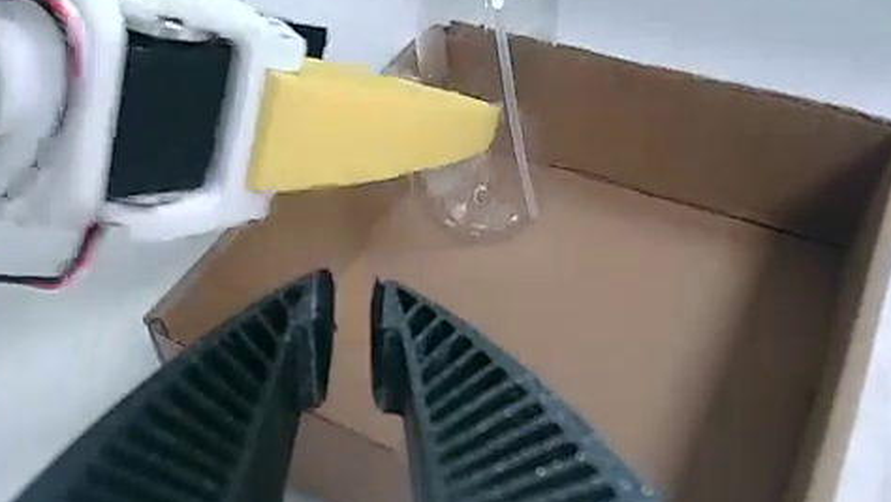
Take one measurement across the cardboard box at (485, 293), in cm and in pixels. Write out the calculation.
Actual size ~ 16.4 cm
Opposite edges: (228, 236), (863, 378)
Size in pixels = sqrt((863 - 228)**2 + (378 - 236)**2) = 651 px
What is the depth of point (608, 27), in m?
0.433
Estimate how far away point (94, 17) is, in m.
0.144
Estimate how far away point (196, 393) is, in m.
0.105
